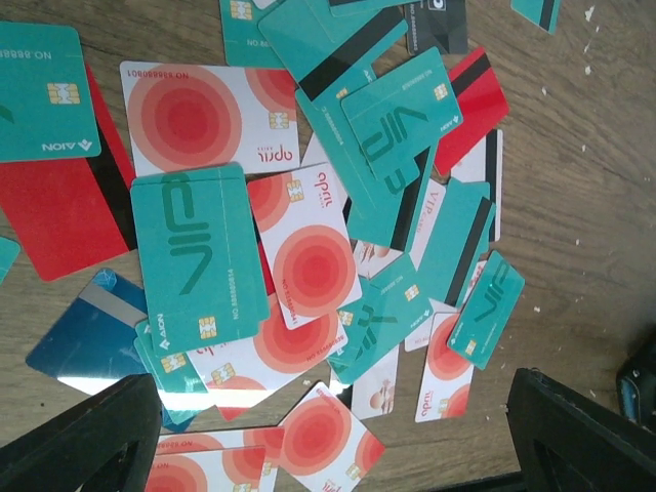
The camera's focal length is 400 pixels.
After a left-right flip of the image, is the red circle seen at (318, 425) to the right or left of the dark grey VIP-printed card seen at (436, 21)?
Right

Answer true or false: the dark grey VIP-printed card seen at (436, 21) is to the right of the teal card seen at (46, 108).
True

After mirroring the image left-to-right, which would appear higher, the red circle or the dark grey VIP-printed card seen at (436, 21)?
The dark grey VIP-printed card

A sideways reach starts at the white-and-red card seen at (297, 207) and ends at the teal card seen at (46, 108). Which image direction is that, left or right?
Left

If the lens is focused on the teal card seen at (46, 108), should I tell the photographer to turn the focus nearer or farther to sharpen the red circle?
Farther

